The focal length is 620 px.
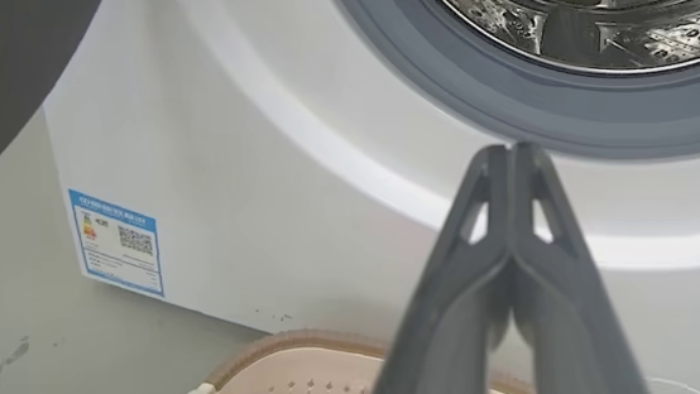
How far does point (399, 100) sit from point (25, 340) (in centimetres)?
40.5

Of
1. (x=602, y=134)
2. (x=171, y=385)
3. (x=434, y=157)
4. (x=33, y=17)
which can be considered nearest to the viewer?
(x=33, y=17)

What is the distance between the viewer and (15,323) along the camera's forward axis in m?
0.619

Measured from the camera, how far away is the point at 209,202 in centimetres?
48.8

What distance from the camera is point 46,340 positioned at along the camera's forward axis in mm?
611

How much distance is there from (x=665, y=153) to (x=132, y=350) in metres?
0.476

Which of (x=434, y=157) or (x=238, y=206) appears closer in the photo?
(x=434, y=157)

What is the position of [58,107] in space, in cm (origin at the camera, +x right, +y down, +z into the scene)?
(-18.9, -6.1, 47.0)

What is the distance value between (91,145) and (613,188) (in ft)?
1.173

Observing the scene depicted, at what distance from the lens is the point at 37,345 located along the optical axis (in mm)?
608

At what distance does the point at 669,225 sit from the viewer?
38.3 cm

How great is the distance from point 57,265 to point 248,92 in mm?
347

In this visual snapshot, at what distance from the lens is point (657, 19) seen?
62.8 centimetres

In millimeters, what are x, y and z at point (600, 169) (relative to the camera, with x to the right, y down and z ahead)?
(157, -15, 375)

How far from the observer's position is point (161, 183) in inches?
19.33

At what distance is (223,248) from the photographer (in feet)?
1.720

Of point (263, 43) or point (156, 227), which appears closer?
point (263, 43)

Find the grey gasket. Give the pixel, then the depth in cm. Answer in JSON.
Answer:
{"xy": [628, 124], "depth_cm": 34.6}
